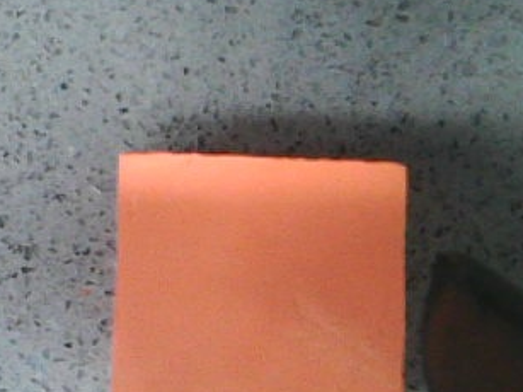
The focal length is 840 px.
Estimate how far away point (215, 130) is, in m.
0.237
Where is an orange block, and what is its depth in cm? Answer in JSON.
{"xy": [261, 297], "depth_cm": 16.9}
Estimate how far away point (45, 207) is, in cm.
23.5
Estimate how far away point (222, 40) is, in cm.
24.2
